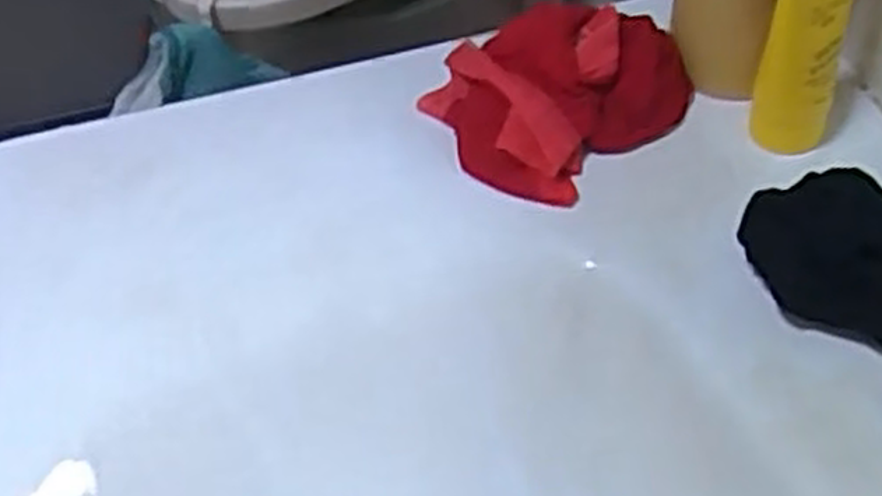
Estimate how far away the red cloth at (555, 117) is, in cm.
55.8
